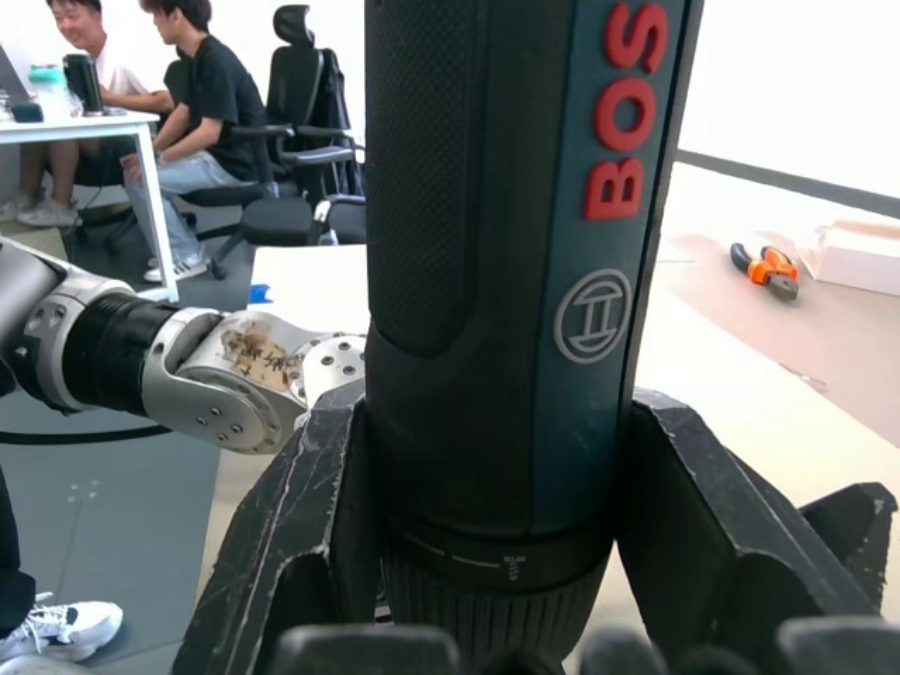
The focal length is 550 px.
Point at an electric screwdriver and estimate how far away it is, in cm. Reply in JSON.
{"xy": [523, 118], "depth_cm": 5.4}
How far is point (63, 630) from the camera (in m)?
0.889
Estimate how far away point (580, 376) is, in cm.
6.4
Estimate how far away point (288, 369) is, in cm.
24.6
